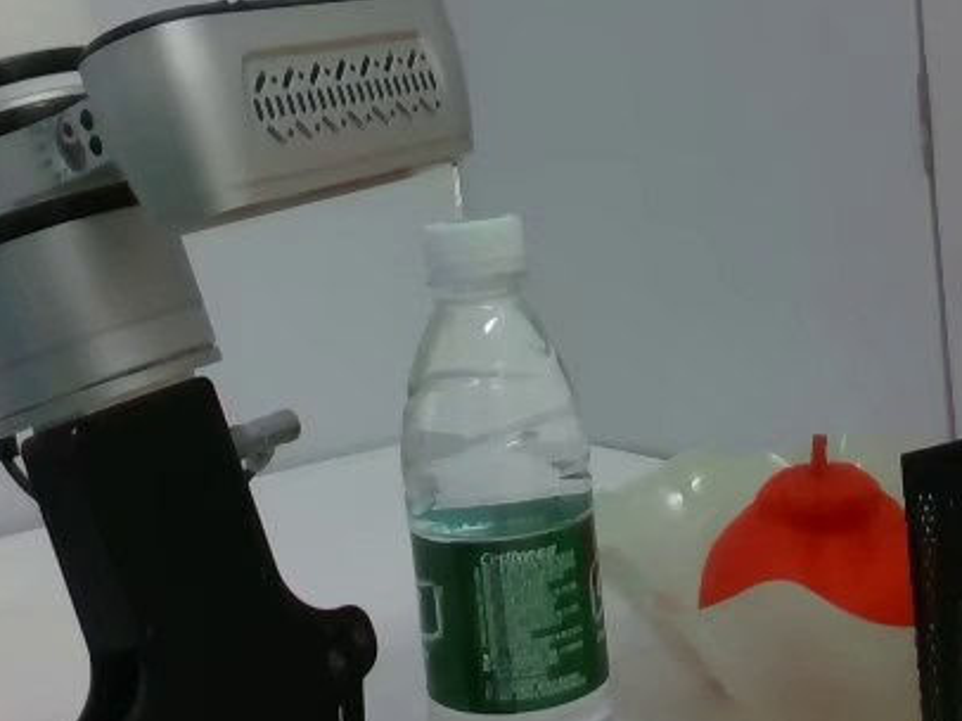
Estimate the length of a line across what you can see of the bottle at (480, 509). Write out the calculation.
Actual size ≈ 5.7 cm
Edges: (407, 516), (591, 499)
Size in the image = √((591 - 407)² + (516 - 499)²) = 185 px
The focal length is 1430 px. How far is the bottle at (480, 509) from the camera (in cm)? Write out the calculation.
Depth = focal length · actual size / size in the image = 1430 · 5.7 / 185 = 44.1 cm
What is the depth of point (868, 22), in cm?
66.7
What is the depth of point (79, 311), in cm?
31.7
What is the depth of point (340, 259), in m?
0.94
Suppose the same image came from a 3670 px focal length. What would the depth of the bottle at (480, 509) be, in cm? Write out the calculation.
Depth = focal length · actual size / size in the image = 3670 · 5.7 / 185 = 113.1 cm
